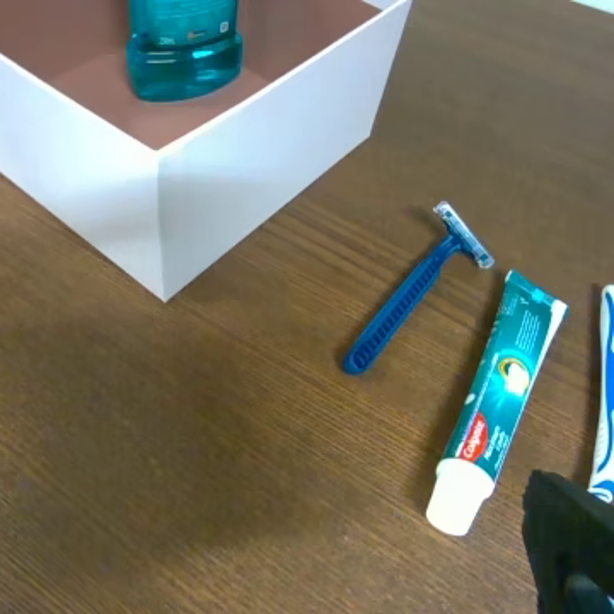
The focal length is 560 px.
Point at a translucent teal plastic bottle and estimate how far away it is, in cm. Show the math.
Location: (188, 41)
Edge pixels: (128, 51), (241, 51)
Size in pixels = 241 - 128 = 113 px
True size ≈ 7.3 cm
Distance = focal length × true size / size in pixels = 560 × 7.3 / 113 = 36.2 cm
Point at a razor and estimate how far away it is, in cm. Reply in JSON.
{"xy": [461, 241], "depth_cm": 30.5}
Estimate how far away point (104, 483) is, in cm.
22.4
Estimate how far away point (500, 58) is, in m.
0.44
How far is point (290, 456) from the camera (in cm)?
23.5
